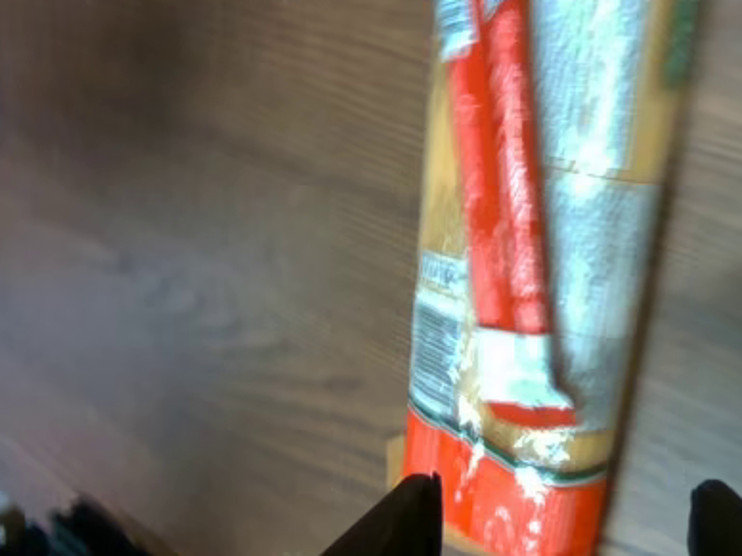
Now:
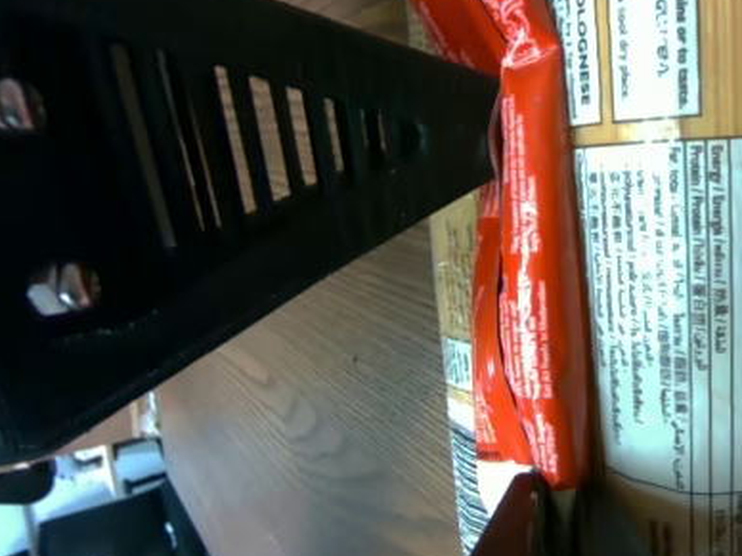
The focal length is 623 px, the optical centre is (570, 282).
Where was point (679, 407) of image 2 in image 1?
[590, 300]
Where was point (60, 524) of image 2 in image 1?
out of view
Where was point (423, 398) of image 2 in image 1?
[345, 289]
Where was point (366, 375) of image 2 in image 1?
[277, 268]
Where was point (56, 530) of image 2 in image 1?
out of view
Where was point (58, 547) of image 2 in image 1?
out of view
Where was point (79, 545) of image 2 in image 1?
out of view
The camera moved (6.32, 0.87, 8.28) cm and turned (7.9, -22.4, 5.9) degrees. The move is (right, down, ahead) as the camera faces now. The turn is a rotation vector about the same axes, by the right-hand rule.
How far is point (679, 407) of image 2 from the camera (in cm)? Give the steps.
In image 1: (590, 300)
Lens distortion: small
With the camera's turn undone = (590, 300) rotated by (-7.9, 22.4, -5.9) degrees = (860, 378)
Parallax in x = 860 - 679 = 181 px
Pixels from centre = 860 - 570 = 290 px
Depth = (focal length * move right - pixels from centre * move ahead) / parallax = (623 * 6.32 - 290 * 8.28) / 181 = (3937.36 - 2401.2) / 181 = 1536.16 / 181 = 8.5 cm
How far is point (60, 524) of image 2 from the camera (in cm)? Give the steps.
In image 1: out of view, so can't triangulate
Depth by eye: about 292.9 cm
